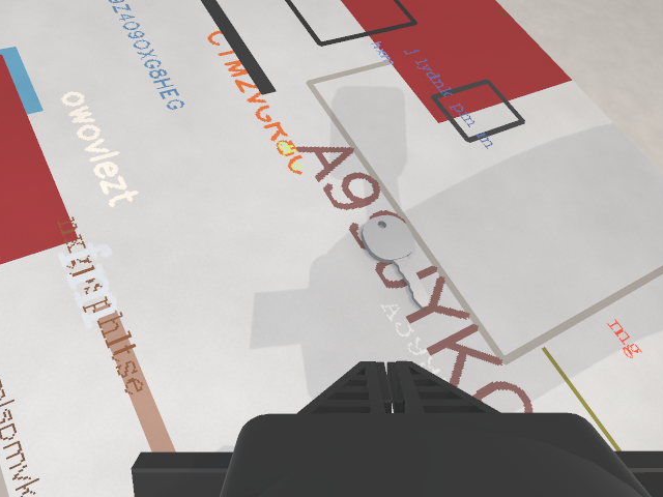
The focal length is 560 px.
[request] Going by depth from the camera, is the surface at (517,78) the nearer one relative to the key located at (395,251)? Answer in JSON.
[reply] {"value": false}
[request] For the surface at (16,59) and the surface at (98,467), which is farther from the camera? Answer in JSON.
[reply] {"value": "surface at (16,59)"}
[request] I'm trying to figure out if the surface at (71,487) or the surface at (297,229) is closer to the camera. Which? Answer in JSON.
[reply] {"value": "surface at (71,487)"}
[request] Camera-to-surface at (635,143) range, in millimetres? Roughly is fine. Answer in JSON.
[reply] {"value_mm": 1600}
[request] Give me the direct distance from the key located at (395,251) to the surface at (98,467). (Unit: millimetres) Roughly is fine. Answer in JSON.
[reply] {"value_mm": 141}
